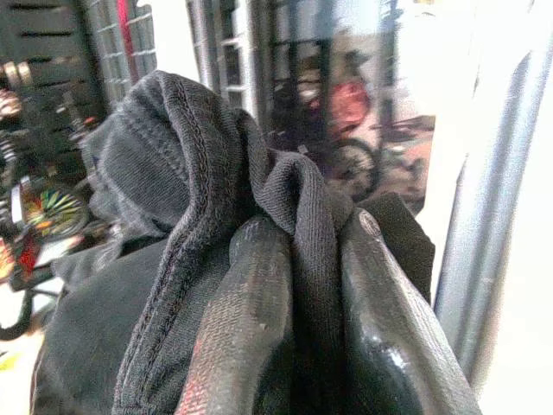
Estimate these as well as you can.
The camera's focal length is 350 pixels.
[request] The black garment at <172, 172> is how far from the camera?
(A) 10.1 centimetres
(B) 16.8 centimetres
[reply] A
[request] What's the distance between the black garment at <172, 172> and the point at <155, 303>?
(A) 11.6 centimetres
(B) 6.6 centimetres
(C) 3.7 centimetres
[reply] C
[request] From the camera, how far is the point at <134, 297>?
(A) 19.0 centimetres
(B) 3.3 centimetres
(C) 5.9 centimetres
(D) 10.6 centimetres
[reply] D
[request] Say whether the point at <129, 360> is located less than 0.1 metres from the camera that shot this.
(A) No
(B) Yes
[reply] B
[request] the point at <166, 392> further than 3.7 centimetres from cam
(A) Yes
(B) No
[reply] A
